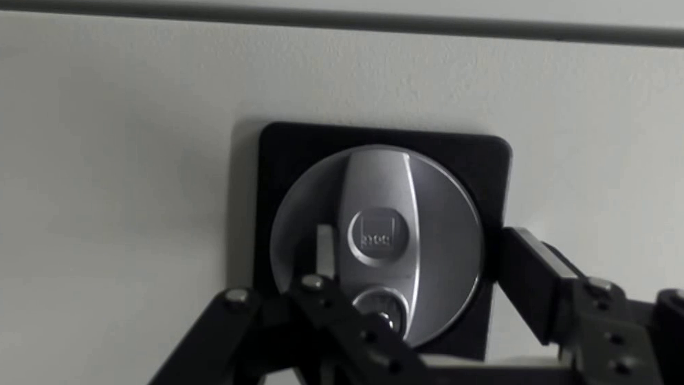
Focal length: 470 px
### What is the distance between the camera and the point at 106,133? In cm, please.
16.8 centimeters or so.

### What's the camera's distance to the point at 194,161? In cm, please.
Depth: 16.8 centimeters.

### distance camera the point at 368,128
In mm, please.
About 163 millimeters from the camera.

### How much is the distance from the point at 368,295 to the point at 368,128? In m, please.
~0.056 meters

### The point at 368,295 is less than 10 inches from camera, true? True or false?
True

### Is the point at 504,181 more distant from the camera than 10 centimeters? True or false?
True

